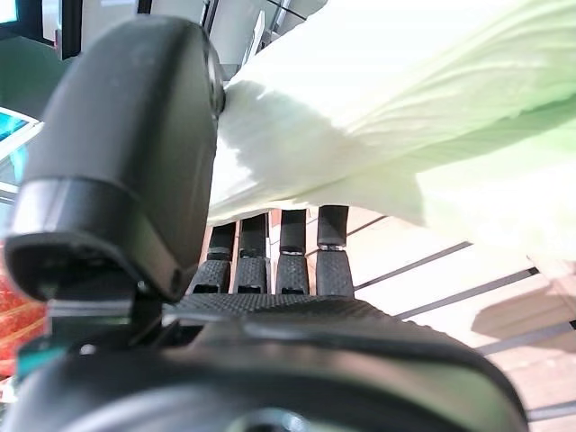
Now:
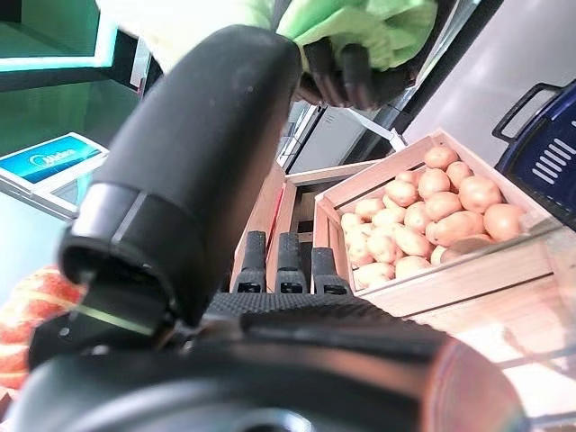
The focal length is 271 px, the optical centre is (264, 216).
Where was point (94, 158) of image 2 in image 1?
[22, 130]
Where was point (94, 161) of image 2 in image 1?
[22, 133]
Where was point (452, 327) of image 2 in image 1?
[389, 232]
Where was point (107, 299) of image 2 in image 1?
on the gripper
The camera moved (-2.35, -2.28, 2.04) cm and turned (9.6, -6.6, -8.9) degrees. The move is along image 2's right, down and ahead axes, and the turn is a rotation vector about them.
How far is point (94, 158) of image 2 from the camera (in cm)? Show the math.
Match in image 1: (22, 130)
Lens distortion: small
Corrected for the turn = (22, 130) rotated by (-9.6, 6.6, 8.9) degrees = (92, 154)
Shift in y = 154 − 158 = -4 px, too small to triangulate
Estimated depth ≈ 140.5 cm
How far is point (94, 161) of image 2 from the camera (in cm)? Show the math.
Match in image 1: (22, 133)
Lens distortion: small
Corrected for the turn = (22, 133) rotated by (-9.6, 6.6, 8.9) degrees = (92, 156)
Shift in y = 156 − 161 = -5 px, too small to triangulate
Estimated depth ≈ 138.8 cm
